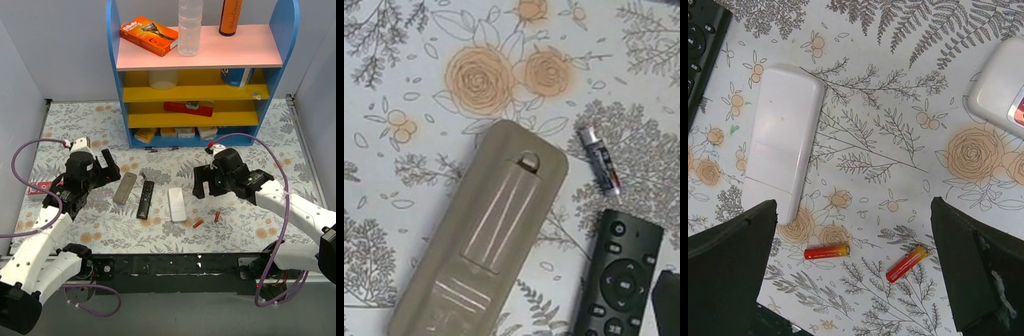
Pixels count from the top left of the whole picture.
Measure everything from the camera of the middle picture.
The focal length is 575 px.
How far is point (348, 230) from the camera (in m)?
0.29
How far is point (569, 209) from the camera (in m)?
0.33
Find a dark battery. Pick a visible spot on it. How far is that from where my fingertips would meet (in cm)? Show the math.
Where the fingertips would meet: pixel (487, 286), depth ≈ 14.9 cm
Dark battery: pixel (599, 157), depth ≈ 32.9 cm
Ahead = object depth − fingertip depth = 32.9 − 14.9 = 18.0 cm
Right of the fingertips ≈ 6.2 cm
Down from the fingertips ≈ -5.2 cm
Distance = √(ahead² + right² + down²) = √(18.0² + 6.2² + (-5.2)²) = 19.7 cm
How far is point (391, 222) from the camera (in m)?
0.30
